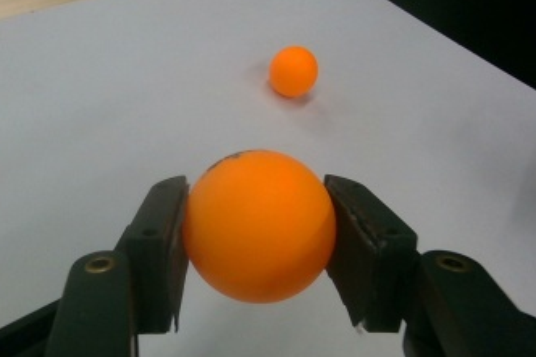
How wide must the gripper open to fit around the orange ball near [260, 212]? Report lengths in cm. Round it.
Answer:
The orange ball near [260, 212]: about 3 centimeters.
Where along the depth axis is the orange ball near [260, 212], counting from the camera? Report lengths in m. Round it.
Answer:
About 0.07 meters from the camera.
